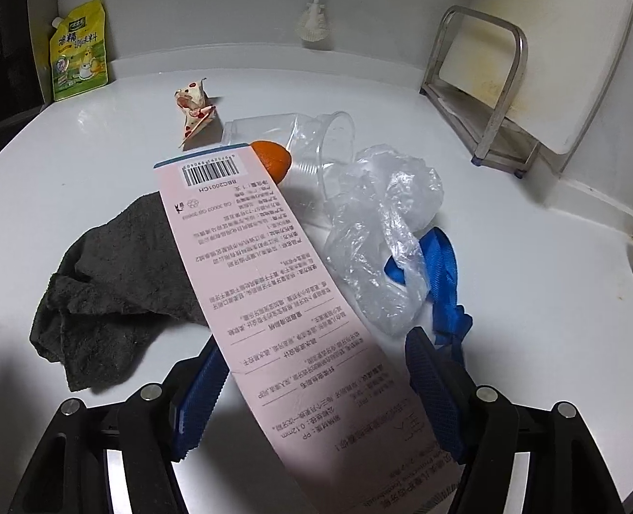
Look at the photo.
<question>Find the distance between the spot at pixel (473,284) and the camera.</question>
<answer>0.184 m.</answer>
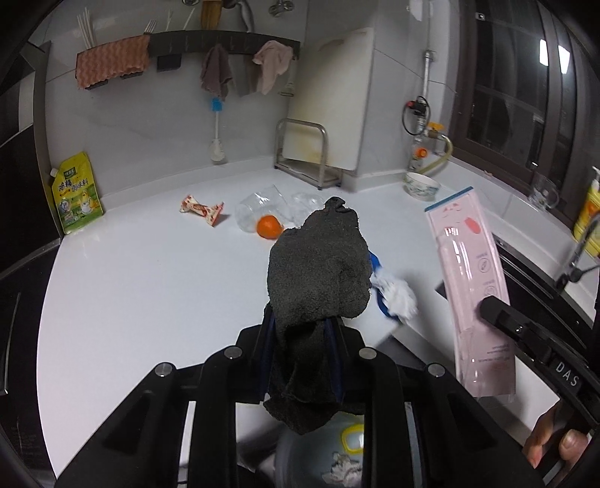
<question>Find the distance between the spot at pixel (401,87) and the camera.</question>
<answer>0.500 m.</answer>
